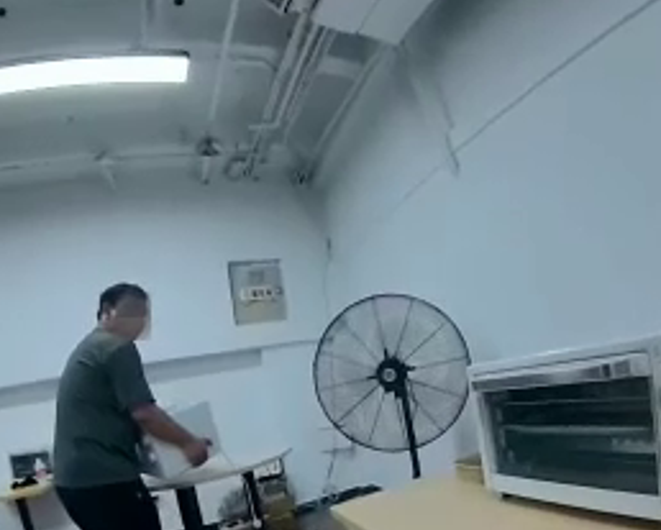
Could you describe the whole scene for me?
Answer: The view is tilted, showing a pale-walled room with exposed pipes and a bright light on the ceiling. A person in a dark shirt stands at a table on the left, handling a light-coloured flat-sided object. A large round black fan stands near the corner, and a white countertop oven sits on a light wooden table at the right.
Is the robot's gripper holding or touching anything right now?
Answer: Nothing that can be seen.
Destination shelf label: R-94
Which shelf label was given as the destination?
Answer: The destination shelf label is R-94.
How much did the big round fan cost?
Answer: I can't tell its price from the photo.
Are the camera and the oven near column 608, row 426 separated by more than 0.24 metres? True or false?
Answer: True
